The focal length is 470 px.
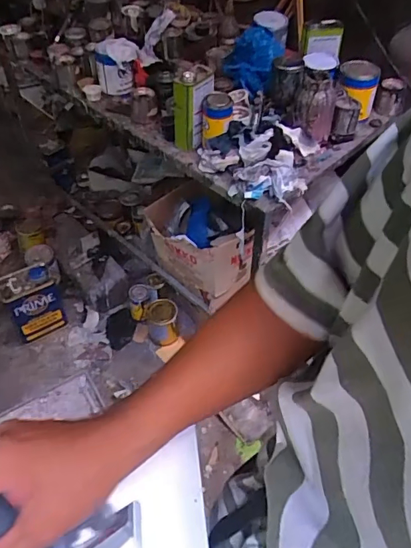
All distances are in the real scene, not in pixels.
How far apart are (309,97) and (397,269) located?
0.899m

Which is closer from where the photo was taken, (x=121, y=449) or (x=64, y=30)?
(x=121, y=449)

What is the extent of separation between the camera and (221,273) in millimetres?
1371

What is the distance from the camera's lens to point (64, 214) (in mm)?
1789

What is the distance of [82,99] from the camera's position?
1.335m

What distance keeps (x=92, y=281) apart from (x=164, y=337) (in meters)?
0.330

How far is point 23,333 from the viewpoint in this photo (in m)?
1.542

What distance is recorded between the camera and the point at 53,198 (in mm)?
1951

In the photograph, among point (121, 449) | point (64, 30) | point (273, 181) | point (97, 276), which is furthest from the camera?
point (97, 276)

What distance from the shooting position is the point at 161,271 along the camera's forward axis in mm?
1603

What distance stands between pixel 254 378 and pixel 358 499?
0.412ft

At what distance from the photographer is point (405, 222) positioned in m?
0.311

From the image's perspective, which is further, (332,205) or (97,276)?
(97,276)

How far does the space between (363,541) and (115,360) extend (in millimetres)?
1369

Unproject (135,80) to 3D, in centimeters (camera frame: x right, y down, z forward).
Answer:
(-20.2, -55.4, 129.9)

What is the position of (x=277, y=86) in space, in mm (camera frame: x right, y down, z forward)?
(182, -475, 1150)

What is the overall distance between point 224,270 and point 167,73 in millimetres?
568

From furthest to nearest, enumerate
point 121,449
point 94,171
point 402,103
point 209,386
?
1. point 94,171
2. point 402,103
3. point 209,386
4. point 121,449

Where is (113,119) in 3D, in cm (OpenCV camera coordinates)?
(-25.6, -42.8, 126.0)

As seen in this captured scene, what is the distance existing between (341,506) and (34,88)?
2.145 m

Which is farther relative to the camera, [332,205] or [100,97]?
[100,97]

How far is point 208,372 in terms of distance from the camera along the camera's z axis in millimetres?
376

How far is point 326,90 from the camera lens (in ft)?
3.487
